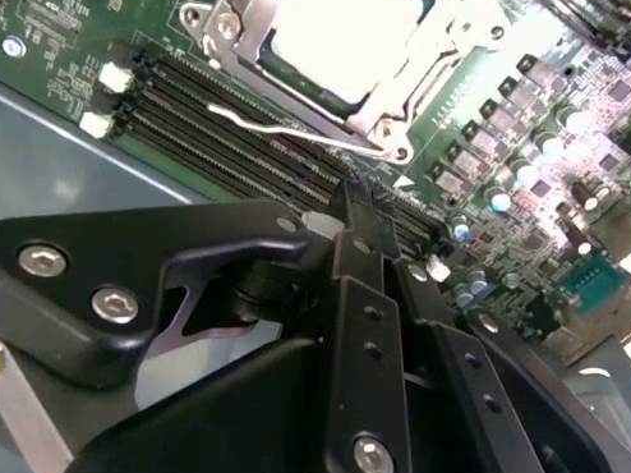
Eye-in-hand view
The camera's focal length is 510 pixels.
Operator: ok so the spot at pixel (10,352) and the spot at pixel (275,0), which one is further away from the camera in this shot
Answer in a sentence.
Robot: The spot at pixel (275,0) is the more distant one.
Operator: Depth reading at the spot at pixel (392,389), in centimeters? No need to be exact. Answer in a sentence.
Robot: It's about 8 cm away.
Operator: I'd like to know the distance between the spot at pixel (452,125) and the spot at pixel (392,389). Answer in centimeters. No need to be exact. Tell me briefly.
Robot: About 15 cm apart.
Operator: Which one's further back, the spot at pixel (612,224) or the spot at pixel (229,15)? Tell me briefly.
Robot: The spot at pixel (612,224).
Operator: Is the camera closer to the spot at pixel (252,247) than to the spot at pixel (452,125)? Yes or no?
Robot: Yes
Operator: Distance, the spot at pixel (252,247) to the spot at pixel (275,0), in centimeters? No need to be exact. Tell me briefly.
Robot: Close to 11 cm.
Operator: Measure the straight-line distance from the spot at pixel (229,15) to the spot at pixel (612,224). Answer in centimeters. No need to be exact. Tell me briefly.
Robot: Approximately 17 cm.
